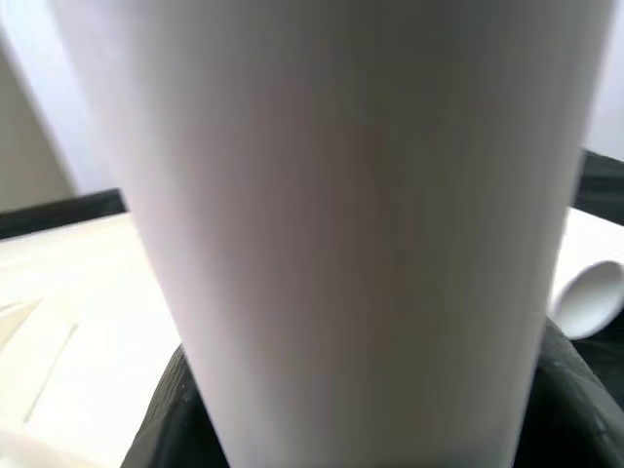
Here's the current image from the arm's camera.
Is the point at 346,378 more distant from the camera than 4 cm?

Yep.

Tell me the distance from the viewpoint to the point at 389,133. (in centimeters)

Approx. 4.3 cm.

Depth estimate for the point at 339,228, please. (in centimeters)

Approx. 4.7 cm.

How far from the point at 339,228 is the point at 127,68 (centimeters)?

Approx. 3.1 cm.

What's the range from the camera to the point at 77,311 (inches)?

Approx. 10.6 in.

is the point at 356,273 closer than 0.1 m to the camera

Yep.

